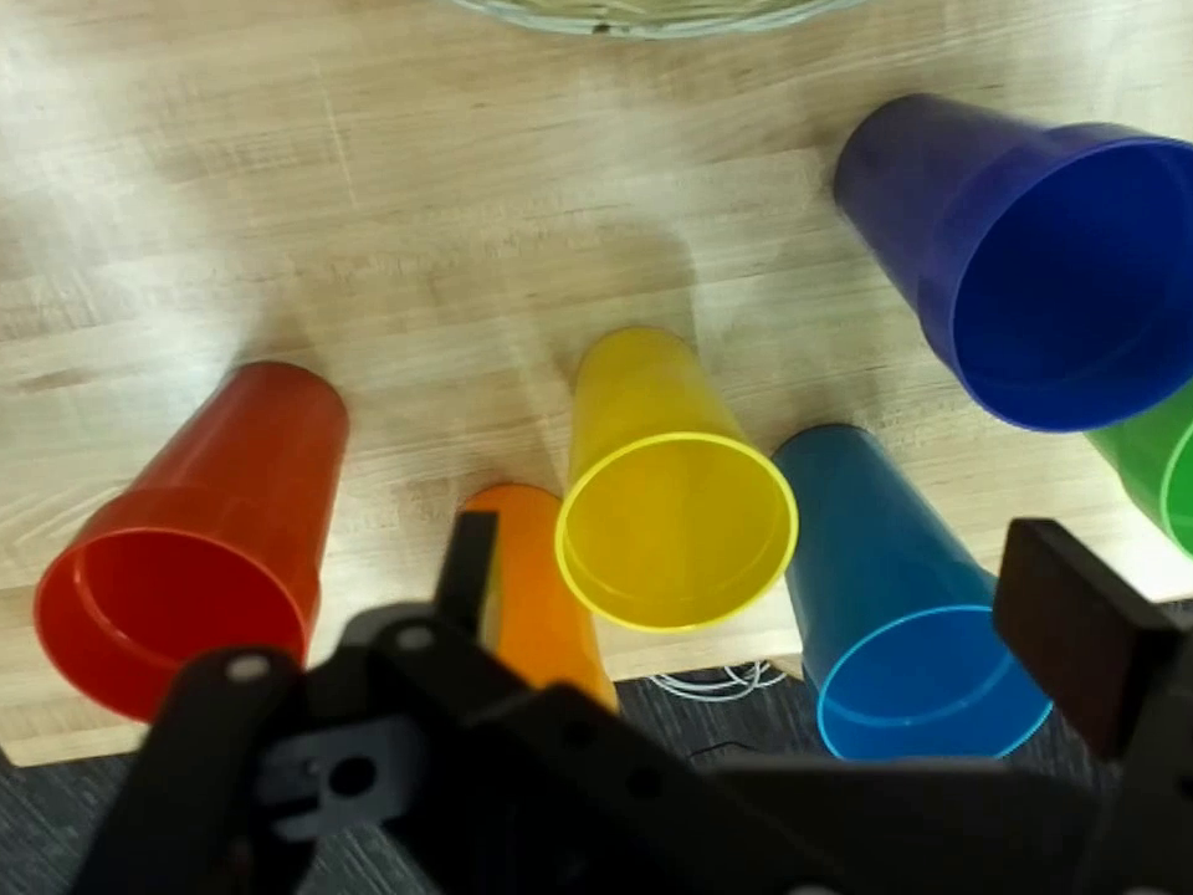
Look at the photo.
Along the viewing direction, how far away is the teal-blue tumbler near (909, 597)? 32.5 centimetres
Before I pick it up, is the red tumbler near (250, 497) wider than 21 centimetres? No
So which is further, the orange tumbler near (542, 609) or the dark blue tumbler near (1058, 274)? The orange tumbler
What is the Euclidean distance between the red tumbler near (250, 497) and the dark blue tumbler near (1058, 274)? 29.6 centimetres
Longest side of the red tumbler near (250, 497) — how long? 14.7 centimetres
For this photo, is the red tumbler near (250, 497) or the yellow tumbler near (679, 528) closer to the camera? The red tumbler
